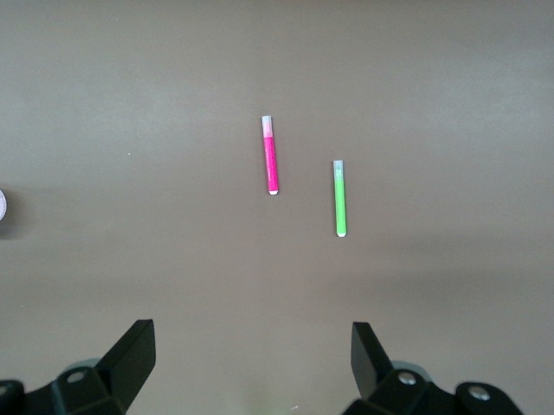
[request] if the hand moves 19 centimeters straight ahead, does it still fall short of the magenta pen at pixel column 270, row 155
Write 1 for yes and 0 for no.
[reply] 1
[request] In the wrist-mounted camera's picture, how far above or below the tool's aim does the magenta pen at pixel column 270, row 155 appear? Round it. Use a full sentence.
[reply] In tool coordinates, the vertical delta from the gripper's pointing axis to the magenta pen at pixel column 270, row 155 is 10 centimeters up.
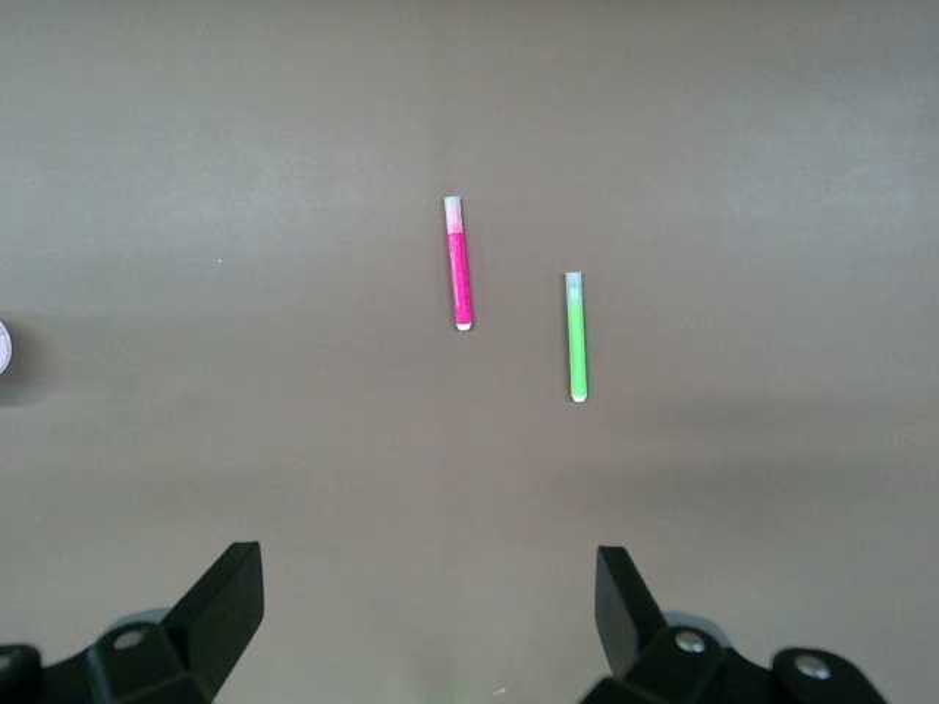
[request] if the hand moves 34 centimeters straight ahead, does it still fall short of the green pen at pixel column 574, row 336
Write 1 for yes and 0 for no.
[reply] 1
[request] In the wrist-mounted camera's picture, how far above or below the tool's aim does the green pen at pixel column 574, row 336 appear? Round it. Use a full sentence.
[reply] In tool coordinates, the vertical delta from the gripper's pointing axis to the green pen at pixel column 574, row 336 is 3 centimeters up.
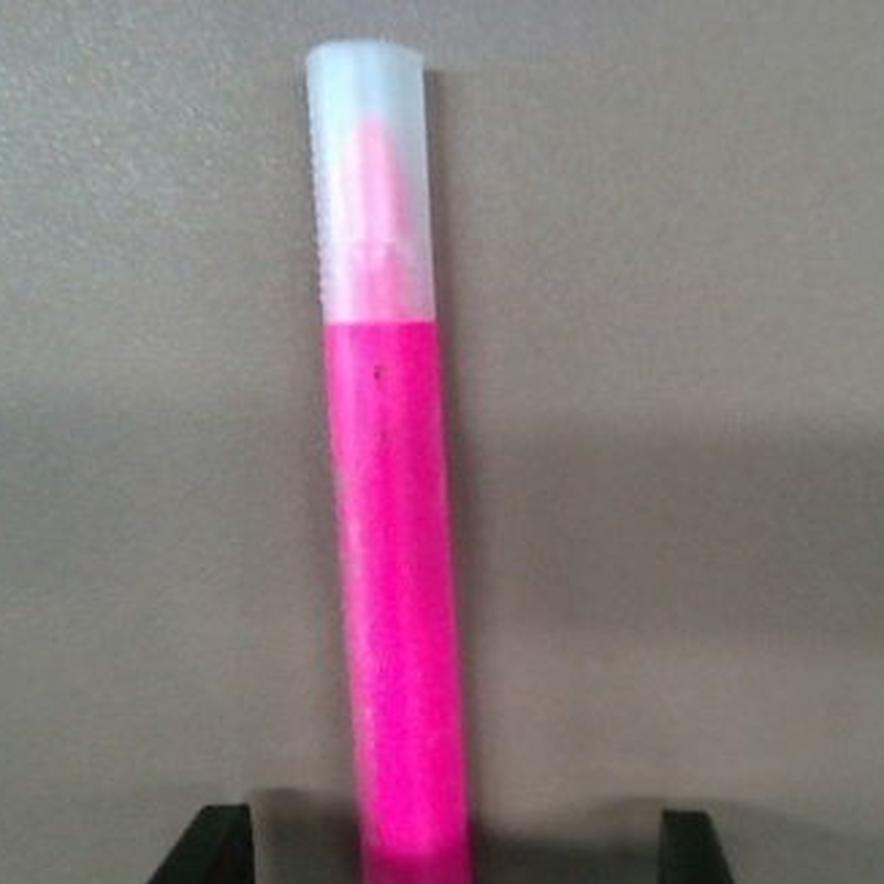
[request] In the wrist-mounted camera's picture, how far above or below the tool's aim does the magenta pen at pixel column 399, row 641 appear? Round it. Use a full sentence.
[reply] In tool coordinates, the vertical delta from the gripper's pointing axis to the magenta pen at pixel column 399, row 641 is 4 centimeters up.
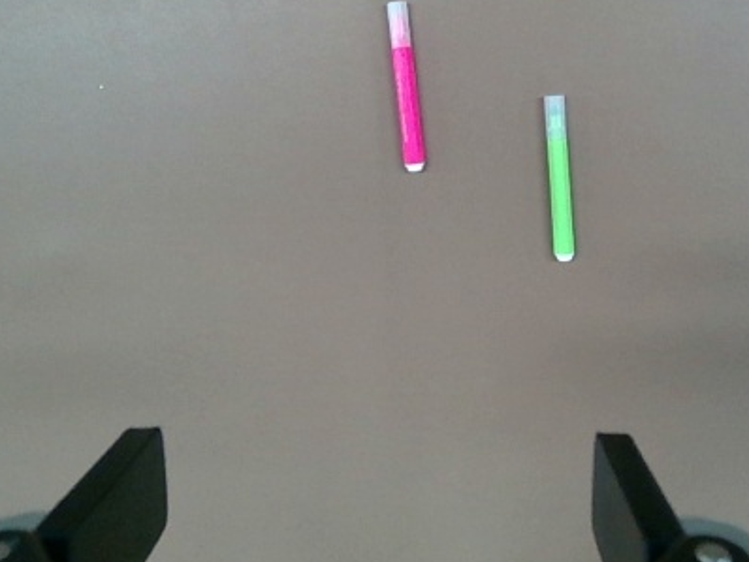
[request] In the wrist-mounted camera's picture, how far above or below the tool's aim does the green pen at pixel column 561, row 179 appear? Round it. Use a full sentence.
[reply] In tool coordinates, the vertical delta from the gripper's pointing axis to the green pen at pixel column 561, row 179 is 2 centimeters up.
